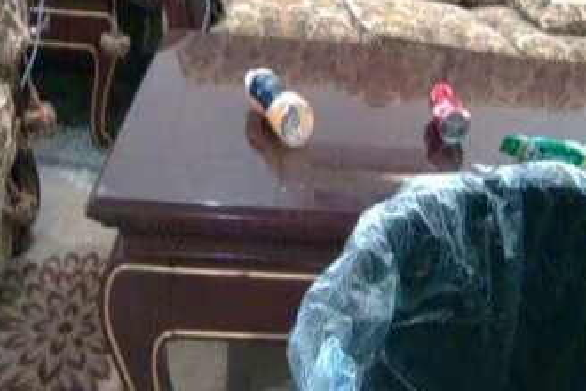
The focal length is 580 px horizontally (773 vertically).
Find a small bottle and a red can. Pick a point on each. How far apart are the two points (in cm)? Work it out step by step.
Small bottle: pixel (285, 109), depth ≈ 101.1 cm
Red can: pixel (446, 109), depth ≈ 109.4 cm
Gap across the image ≈ 30.8 cm
Depth gap = 109.4 - 101.1 = 8.3 cm
Total distance = sqrt(gap across the image^2 + depth gap^2) = sqrt(30.8^2 + 8.3^2) = 31.9 cm
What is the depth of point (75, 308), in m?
1.514
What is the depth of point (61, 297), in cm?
154.2
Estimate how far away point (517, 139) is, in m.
0.999
